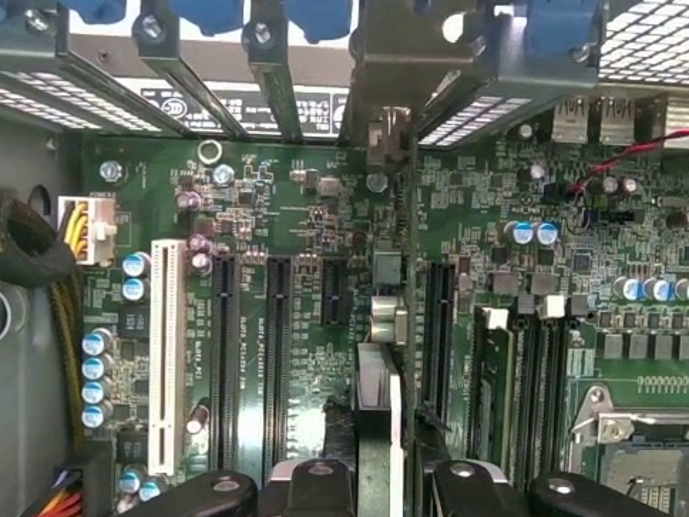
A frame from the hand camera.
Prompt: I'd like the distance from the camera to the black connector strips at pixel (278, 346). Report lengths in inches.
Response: 8.6 inches

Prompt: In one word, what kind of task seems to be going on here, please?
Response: Assembly

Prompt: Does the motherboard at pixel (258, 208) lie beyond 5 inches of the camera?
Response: yes

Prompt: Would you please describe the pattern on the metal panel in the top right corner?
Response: The metal panel has a mesh pattern of many small holes.

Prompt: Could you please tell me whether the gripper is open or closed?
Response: The gripper is closed around a thin upright part.

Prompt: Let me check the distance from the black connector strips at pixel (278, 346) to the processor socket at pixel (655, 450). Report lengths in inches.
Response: 6.3 inches

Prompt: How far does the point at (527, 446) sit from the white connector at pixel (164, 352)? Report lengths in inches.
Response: 5.8 inches

